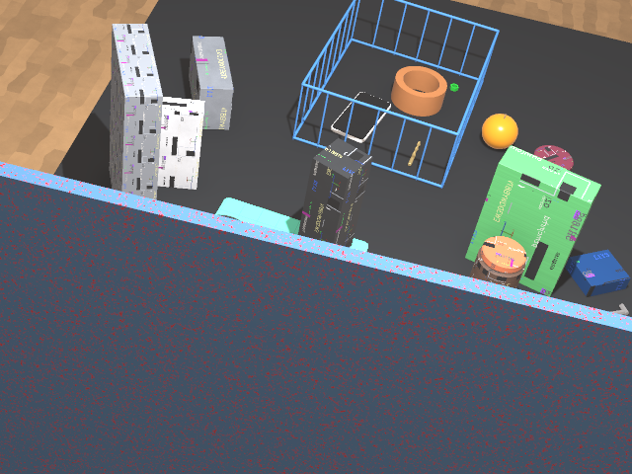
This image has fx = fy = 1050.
The box seen at (x=597, y=273) and the surface at (x=331, y=5): distance? In m, please. approx. 0.93 m
In three-dimensional space, how far apart are the surface at (x=102, y=24) and the surface at (x=137, y=25)? In m, please. approx. 1.75 m
What depth does the camera see the surface at (x=331, y=5) at? In m, please. approx. 2.39 m
the camera and the box seen at (x=597, y=273) less than 1 m apart? Write 1 for yes and 0 for no. 0
Checking: how far is the surface at (x=490, y=207) from my camera right now? In m, please. approx. 1.77 m
What's the length of the vector from the surface at (x=566, y=191) to the surface at (x=490, y=207)? In m, please. approx. 0.14 m
Give me the depth of the surface at (x=492, y=47). In m, please. approx. 2.12 m
Let me know the depth of the surface at (x=102, y=24). In m, please. approx. 3.35 m
